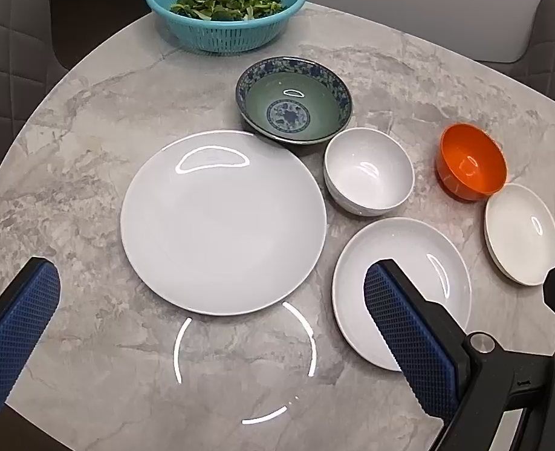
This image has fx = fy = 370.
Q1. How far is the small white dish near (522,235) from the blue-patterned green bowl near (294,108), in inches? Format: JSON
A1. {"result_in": 15.9}

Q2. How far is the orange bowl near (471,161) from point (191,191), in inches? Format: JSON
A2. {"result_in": 16.4}

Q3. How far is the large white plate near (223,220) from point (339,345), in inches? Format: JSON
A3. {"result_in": 7.8}

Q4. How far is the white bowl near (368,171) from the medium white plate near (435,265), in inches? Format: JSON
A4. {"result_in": 6.2}

